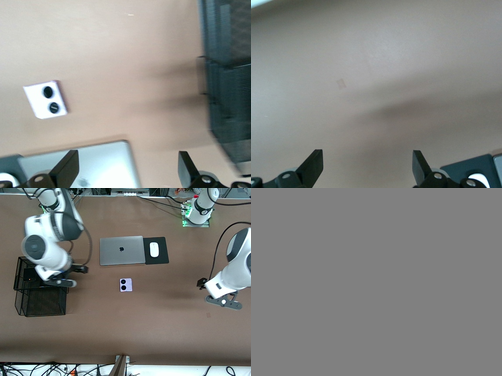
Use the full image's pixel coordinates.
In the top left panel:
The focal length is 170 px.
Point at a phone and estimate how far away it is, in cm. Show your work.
Position in the image: (45, 99)
Endpoints: (39, 83), (52, 117)
Apparent size = sqrt((52 - 39)^2 + (117 - 83)^2) = 36 px
True size ≈ 9.0 cm
Depth = focal length * true size / apparent size = 170 * 9.0 / 36 = 42.5 cm
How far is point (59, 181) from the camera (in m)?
0.115
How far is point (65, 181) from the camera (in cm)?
12.3
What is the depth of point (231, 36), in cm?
36.1
